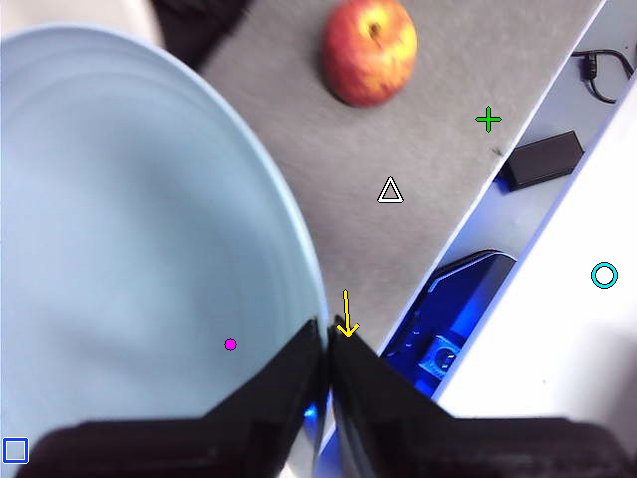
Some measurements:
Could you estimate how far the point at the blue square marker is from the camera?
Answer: 7 inches.
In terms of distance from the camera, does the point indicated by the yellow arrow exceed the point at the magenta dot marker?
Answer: Nope.
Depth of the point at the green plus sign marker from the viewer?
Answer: 14 inches.
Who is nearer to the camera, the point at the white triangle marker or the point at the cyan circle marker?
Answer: The point at the cyan circle marker.
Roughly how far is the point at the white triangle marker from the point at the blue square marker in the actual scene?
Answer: 11 inches.
